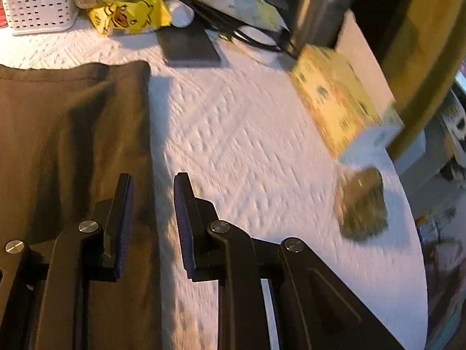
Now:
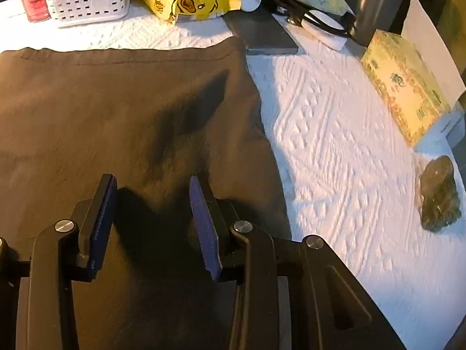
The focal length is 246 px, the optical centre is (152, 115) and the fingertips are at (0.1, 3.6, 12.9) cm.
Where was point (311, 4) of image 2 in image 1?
[244, 21]
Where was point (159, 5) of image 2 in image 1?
[97, 20]
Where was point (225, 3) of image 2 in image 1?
[158, 19]
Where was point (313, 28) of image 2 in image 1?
[241, 43]
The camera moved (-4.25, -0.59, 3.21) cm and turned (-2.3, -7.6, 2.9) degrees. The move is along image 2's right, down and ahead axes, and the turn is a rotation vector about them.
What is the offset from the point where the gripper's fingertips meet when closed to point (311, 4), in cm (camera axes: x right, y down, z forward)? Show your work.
Same point in image 1: (244, 21)
Lens distortion: too large to triangulate
Depth by eye ≈ 22.2 cm
Right of the camera ≈ 18.7 cm
Down from the camera ≈ -13.0 cm
Offset = (right, down, depth) − fingertips = (18.7, -13.0, 22.2) − (0.1, 3.6, 12.9) = (18.6, -16.6, 9.3) cm
Between the fingers? no
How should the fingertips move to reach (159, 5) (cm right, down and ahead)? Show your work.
Same point in image 1: (97, 20)
Lens distortion: too large to triangulate
Depth by eye ≈ 24.8 cm
Right of the camera ≈ 0.8 cm
Down from the camera ≈ -11.9 cm
Offset = (right, down, depth) − fingertips = (0.8, -11.9, 24.8) − (0.1, 3.6, 12.9) = (0.7, -15.5, 11.9) cm
Between the fingers? no
